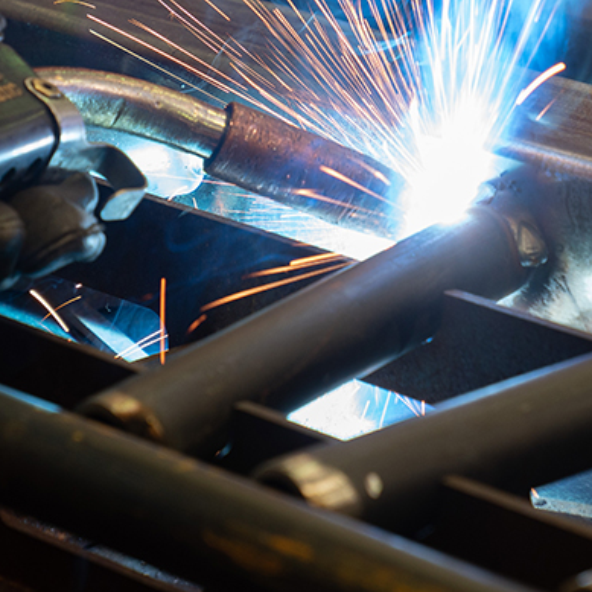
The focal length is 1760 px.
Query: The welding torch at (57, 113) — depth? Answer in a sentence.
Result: The camera is separated from the welding torch at (57, 113) by 65.9 centimeters.
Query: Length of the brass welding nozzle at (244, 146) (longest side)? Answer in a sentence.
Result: In the real world, the longest dimension of the brass welding nozzle at (244, 146) is about 15.7 centimeters.
